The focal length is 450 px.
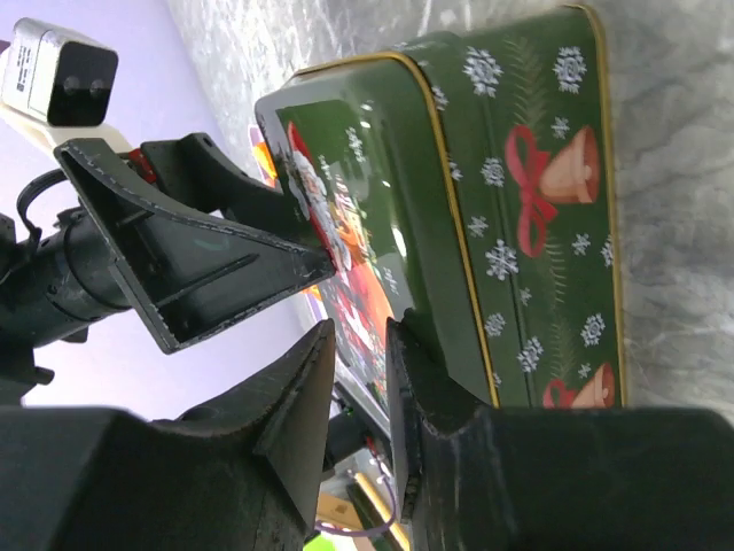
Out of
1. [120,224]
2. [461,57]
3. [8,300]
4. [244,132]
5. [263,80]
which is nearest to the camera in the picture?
[461,57]

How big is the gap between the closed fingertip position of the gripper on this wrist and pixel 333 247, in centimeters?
5.6

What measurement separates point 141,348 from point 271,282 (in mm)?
723

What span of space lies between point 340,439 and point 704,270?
606 millimetres

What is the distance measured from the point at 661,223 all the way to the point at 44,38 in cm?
26.2

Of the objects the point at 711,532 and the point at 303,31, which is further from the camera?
the point at 303,31

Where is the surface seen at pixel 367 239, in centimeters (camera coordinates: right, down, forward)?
(-0.3, -1.1, 14.2)

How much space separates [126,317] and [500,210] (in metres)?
0.831

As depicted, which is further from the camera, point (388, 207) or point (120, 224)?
point (120, 224)

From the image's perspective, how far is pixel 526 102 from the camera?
4.38 inches

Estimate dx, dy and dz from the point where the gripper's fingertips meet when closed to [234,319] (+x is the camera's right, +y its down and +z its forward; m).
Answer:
(-0.060, 0.003, 0.060)

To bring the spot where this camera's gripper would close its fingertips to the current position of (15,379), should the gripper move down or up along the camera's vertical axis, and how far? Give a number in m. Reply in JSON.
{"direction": "down", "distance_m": 0.043}

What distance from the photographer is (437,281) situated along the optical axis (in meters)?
0.118

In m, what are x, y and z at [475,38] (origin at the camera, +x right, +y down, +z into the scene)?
(0.024, -0.057, 0.109)

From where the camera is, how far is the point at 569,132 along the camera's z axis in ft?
0.391

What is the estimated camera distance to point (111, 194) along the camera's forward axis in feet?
0.640

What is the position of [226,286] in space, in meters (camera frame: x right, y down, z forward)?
(-0.070, 0.006, 0.210)

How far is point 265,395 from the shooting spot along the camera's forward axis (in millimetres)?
84

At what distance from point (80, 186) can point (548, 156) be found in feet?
0.591

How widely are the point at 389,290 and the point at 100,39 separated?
818mm

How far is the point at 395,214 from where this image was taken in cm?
11.1

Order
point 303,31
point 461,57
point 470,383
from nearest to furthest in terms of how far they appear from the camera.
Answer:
point 461,57
point 470,383
point 303,31

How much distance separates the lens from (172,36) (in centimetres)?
75.2

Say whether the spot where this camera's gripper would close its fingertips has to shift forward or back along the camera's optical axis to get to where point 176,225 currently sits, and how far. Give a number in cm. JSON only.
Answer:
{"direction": "forward", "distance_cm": 5.3}

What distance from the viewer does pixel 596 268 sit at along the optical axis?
13.9cm

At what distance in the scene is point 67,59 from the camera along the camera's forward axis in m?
0.210

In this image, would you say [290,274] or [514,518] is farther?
[290,274]
